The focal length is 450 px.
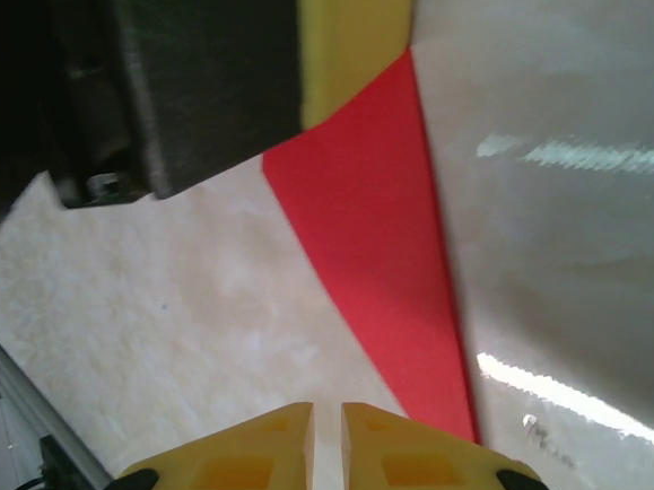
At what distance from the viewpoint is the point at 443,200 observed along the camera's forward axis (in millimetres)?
112

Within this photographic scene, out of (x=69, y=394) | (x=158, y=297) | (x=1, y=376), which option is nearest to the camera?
(x=158, y=297)

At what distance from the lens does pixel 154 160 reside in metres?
0.079

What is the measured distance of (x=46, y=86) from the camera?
2.88 inches

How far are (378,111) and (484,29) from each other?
32 mm

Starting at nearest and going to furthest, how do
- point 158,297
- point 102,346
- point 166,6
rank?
1. point 166,6
2. point 158,297
3. point 102,346

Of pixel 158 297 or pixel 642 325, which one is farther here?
pixel 158 297

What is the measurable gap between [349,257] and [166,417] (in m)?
0.177

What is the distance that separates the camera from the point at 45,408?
438 mm

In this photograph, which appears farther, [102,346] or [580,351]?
[102,346]

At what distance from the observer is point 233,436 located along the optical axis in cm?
7.3

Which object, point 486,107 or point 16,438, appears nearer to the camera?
point 486,107

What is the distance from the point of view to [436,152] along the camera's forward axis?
111 millimetres

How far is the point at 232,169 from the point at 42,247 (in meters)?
0.253

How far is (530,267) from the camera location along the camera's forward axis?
10.1cm

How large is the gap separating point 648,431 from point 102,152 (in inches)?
4.83

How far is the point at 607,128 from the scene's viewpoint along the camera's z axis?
0.086 meters

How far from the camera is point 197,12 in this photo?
6.9cm

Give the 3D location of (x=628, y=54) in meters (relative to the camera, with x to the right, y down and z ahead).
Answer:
(0.056, -0.035, 0.082)

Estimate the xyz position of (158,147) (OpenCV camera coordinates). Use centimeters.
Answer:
(-2.9, -1.7, 7.8)

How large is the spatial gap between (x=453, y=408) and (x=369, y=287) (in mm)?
41

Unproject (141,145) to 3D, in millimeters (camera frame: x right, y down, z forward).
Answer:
(-32, -17, 78)

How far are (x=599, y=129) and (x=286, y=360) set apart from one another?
12.4 cm
